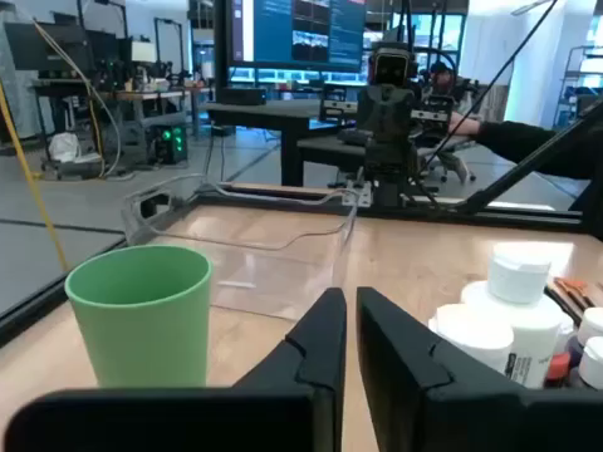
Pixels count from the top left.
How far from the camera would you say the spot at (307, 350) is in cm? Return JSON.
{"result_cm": 7.0}
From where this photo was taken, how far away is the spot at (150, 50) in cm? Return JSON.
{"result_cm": 468.5}
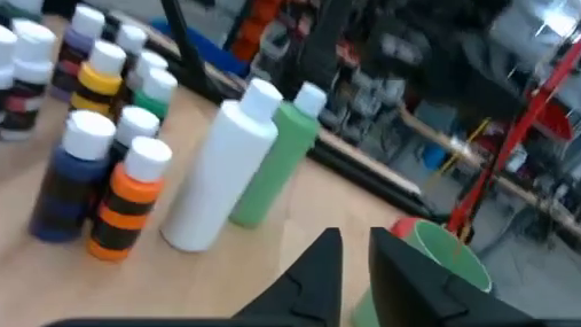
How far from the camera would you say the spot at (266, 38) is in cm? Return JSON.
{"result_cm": 221.0}
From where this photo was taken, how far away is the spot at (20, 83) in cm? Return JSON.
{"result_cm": 31.1}
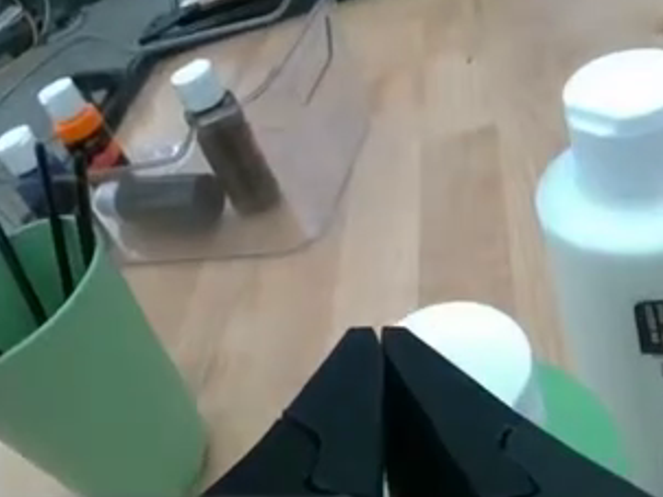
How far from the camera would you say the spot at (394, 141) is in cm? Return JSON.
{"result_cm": 47.4}
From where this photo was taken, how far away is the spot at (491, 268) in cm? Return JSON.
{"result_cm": 35.8}
